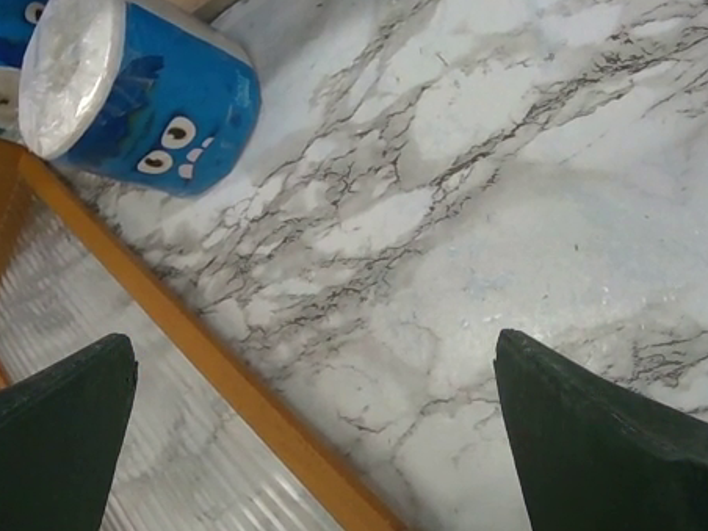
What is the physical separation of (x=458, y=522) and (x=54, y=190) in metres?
0.403

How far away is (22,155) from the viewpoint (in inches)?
21.03

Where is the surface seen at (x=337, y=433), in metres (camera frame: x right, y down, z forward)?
(-0.009, 0.086, 0.317)

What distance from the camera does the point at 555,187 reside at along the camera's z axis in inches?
10.45

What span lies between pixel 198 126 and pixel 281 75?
0.063 meters

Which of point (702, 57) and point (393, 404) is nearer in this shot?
point (702, 57)

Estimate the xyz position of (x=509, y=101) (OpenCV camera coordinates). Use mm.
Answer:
(72, -76, 284)

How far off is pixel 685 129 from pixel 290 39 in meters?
0.235

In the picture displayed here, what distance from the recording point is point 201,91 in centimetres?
34.9

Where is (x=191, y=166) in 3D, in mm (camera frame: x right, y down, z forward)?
(-100, -61, 376)

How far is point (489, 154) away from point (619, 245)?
7.3 cm

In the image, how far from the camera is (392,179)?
12.52 inches

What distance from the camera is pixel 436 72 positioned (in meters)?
0.311

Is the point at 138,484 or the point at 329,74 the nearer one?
the point at 329,74

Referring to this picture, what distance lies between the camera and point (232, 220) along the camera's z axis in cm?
38.8

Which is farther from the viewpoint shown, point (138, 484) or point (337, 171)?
point (138, 484)

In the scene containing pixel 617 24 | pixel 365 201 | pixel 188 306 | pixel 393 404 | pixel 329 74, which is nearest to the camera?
pixel 617 24

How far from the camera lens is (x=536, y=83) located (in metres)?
0.277

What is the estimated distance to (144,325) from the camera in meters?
0.427

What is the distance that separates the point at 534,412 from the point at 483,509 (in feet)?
0.549

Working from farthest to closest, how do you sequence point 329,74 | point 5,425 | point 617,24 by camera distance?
point 329,74, point 617,24, point 5,425

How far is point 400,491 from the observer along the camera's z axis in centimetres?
29.0
